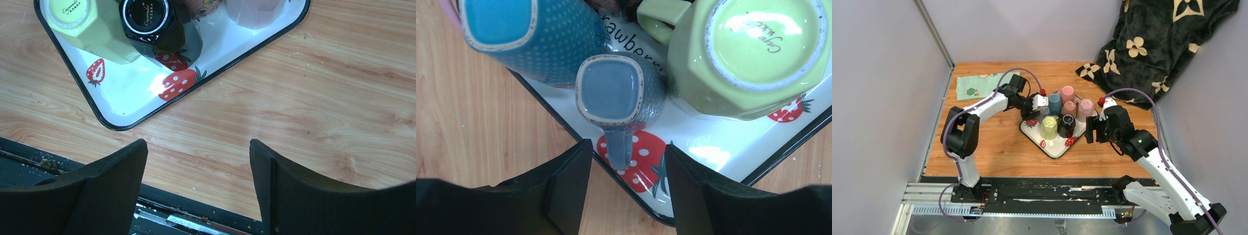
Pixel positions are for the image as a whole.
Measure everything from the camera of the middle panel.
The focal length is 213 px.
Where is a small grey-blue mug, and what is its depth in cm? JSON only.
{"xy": [609, 88], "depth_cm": 12.7}
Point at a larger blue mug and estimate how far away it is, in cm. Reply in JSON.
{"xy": [514, 29], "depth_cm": 11.7}
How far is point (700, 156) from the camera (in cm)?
20.6
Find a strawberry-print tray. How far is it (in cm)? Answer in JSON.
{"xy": [710, 147], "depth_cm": 20.3}
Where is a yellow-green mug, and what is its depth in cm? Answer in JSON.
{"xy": [750, 58], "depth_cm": 9.2}
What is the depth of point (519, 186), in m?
0.07
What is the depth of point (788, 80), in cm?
8.9
